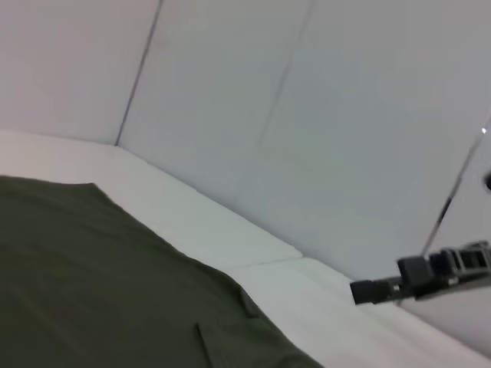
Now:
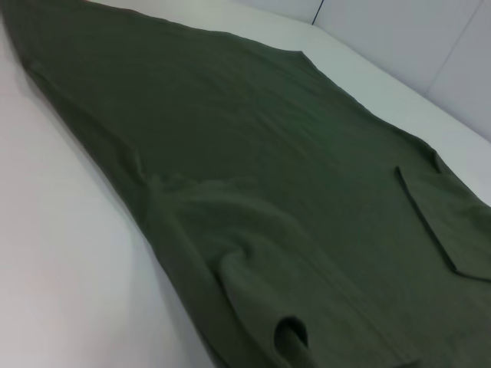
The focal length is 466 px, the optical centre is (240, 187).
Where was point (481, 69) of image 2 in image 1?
[279, 181]
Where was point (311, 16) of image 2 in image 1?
[114, 136]
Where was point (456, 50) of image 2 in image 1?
[254, 165]
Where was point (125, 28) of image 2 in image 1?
out of view
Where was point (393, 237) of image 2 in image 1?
out of view
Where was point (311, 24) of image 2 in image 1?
[115, 145]
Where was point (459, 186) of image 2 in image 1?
[268, 329]
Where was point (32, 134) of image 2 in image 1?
out of view
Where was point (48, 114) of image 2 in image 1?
out of view
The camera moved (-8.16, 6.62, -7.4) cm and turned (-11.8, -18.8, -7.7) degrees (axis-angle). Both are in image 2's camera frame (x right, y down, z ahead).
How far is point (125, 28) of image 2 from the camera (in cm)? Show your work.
In image 1: out of view, so can't triangulate
Depth ~ 61.1 cm
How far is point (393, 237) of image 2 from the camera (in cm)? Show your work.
In image 1: out of view, so can't triangulate
Depth ~ 41.9 cm
